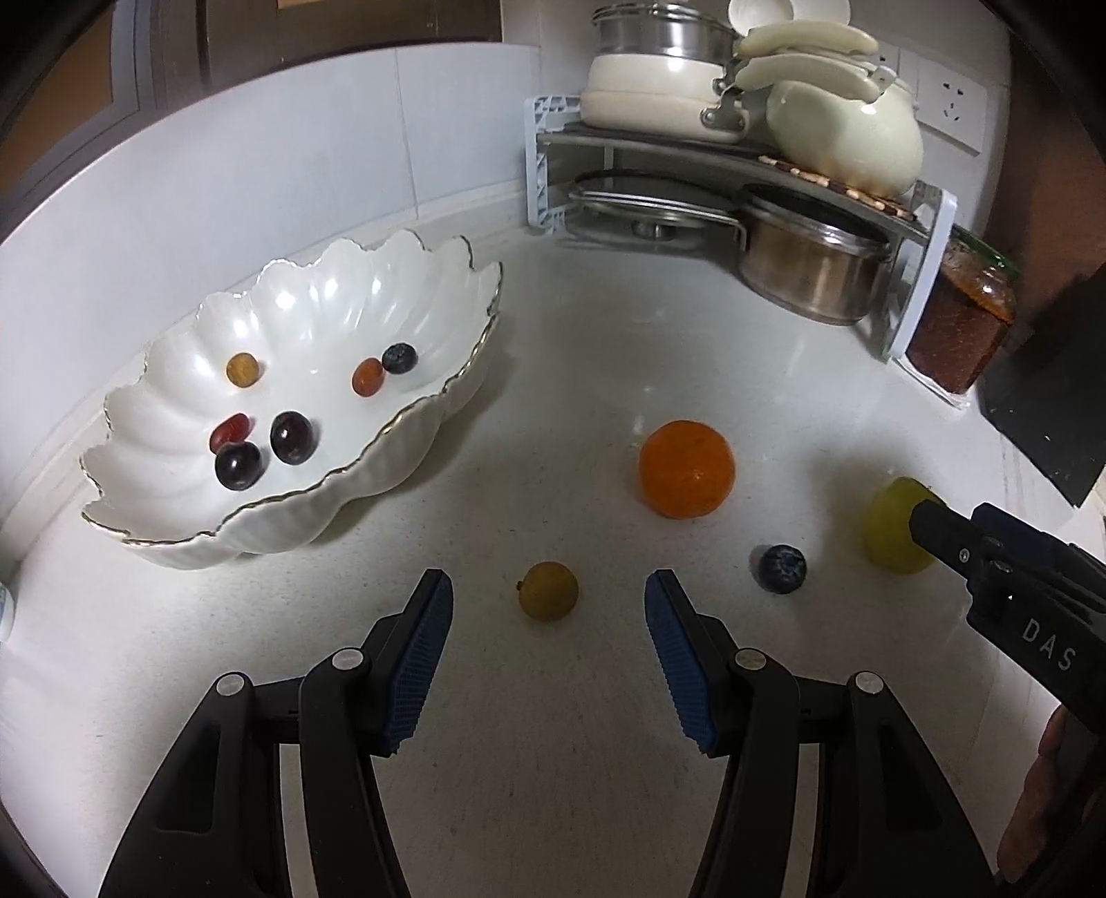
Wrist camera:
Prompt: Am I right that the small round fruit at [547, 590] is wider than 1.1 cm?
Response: yes

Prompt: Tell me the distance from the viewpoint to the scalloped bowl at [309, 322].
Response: 28.4 cm

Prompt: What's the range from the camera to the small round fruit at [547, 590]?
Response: 15.0 cm

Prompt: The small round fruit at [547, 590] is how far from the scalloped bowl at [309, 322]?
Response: 28.1 cm

